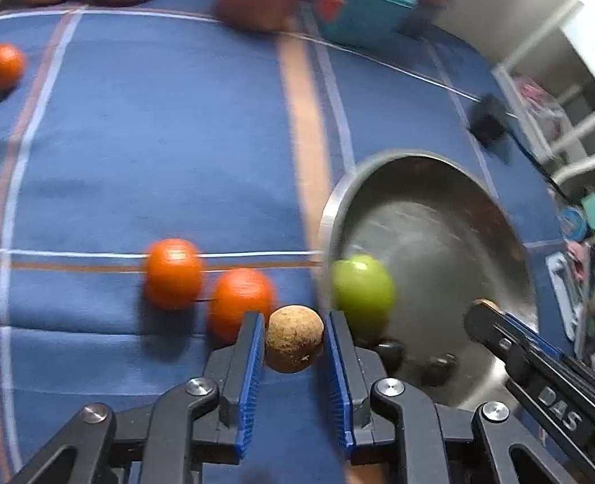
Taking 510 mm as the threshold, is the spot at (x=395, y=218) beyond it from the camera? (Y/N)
N

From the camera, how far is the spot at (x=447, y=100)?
381 mm

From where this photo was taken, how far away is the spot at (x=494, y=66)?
567 mm

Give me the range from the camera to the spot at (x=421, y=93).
359 mm

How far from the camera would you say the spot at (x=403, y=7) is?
289 mm

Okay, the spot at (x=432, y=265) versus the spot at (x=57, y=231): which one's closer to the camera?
the spot at (x=57, y=231)

